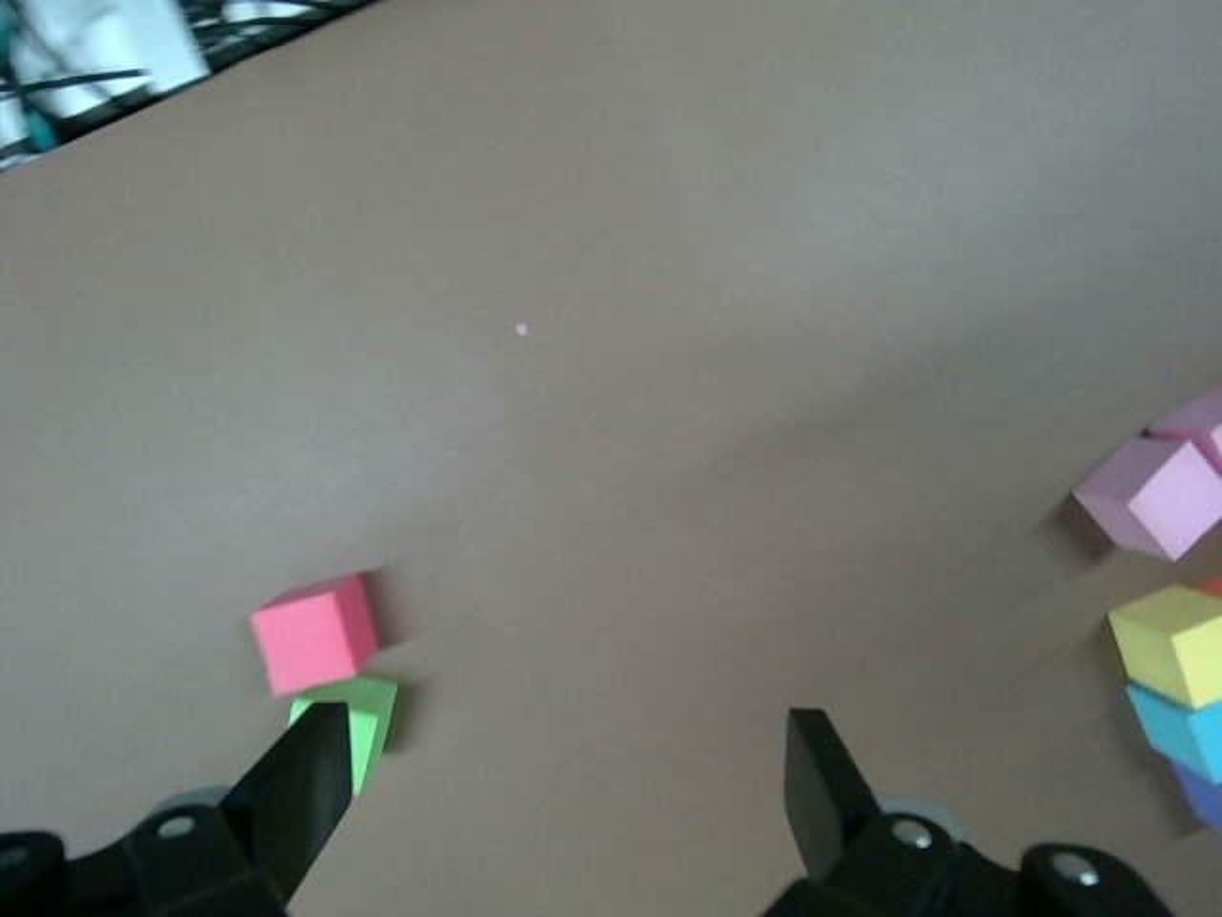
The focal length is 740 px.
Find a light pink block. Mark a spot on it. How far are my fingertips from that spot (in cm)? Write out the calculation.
Where the fingertips would meet: pixel (570, 746), depth: about 16.4 cm
Light pink block: pixel (316, 635), depth: about 51.0 cm
Ahead = object depth - fingertip depth = 51.0 - 16.4 = 34.6 cm
Right of the fingertips: about -19.8 cm
Down from the fingertips: about 5.4 cm
Total distance = sqrt(ahead^2 + right^2 + down^2) = sqrt(34.6^2 + (-19.8)^2 + 5.4^2) = 40.2 cm
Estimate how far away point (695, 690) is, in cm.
58.4
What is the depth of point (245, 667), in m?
0.569
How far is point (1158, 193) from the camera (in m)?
0.563
